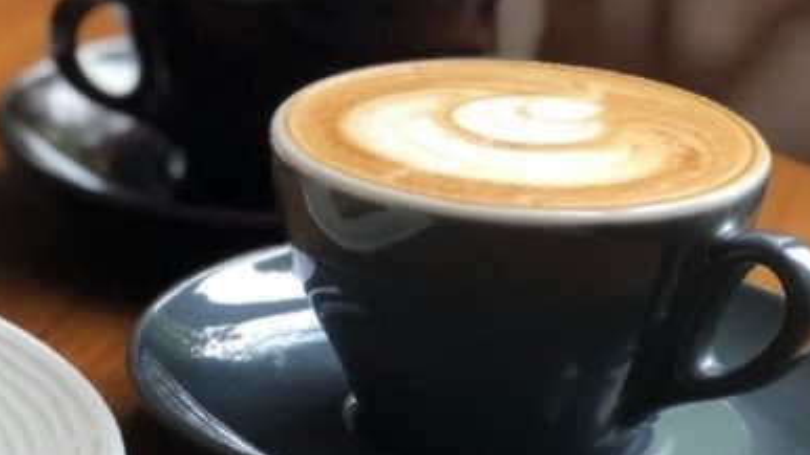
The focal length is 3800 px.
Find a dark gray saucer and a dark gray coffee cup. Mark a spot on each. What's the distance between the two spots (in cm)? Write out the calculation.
Dark gray saucer: pixel (101, 143), depth ≈ 90.8 cm
Dark gray coffee cup: pixel (534, 315), depth ≈ 70.8 cm
Difference in the image plane ≈ 7.9 cm
Depth difference = 90.8 - 70.8 = 20.0 cm
Total distance = sqrt(difference in the image plane^2 + depth difference^2) = sqrt(7.9^2 + 20.0^2) = 21.5 cm
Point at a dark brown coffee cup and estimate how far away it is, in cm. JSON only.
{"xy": [275, 5], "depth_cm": 84.8}
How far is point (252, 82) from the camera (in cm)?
86.0
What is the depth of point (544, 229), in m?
0.698
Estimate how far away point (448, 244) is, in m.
0.705
